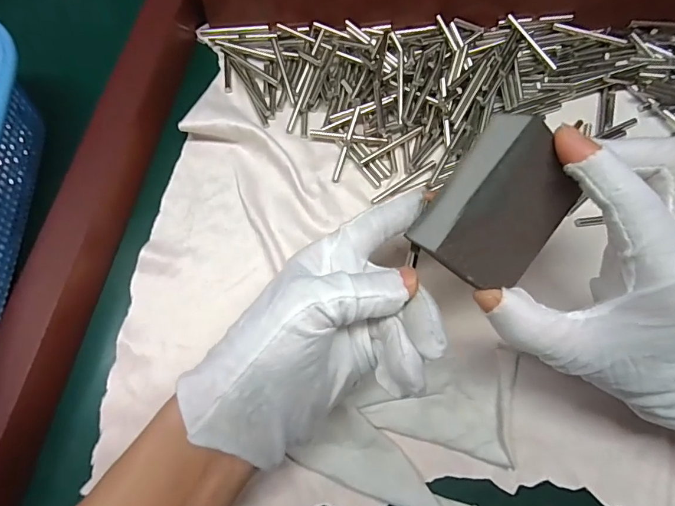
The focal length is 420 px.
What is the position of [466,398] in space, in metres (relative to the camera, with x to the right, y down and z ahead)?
(0.071, 0.081, 0.245)

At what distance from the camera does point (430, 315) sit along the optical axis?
0.564 ft

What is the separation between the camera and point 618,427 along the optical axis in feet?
0.826

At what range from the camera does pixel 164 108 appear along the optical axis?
0.951ft

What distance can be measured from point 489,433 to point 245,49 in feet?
0.982

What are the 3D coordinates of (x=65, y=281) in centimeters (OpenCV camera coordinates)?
(-15.0, 1.5, 22.2)

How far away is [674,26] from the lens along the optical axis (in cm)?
31.6

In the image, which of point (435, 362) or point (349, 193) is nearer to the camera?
point (435, 362)

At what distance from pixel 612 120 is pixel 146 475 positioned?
0.356m

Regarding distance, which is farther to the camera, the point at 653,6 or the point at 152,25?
the point at 653,6

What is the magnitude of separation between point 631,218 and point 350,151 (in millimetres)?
170

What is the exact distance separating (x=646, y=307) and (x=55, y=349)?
282 mm

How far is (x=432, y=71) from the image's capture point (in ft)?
0.957

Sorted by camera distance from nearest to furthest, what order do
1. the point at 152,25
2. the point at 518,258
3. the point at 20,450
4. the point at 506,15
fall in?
the point at 518,258
the point at 20,450
the point at 152,25
the point at 506,15

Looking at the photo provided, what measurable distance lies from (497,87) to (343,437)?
252 millimetres

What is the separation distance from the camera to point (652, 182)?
0.175m

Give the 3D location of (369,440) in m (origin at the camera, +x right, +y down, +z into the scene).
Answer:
(0.016, 0.099, 0.232)

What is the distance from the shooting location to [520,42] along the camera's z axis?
0.307 metres

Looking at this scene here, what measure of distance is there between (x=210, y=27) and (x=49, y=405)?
0.278 metres

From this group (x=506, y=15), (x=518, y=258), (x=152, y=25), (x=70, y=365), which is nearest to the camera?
(x=518, y=258)

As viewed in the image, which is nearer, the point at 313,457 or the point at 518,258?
the point at 518,258

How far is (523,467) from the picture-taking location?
24.1 centimetres

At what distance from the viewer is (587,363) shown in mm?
189
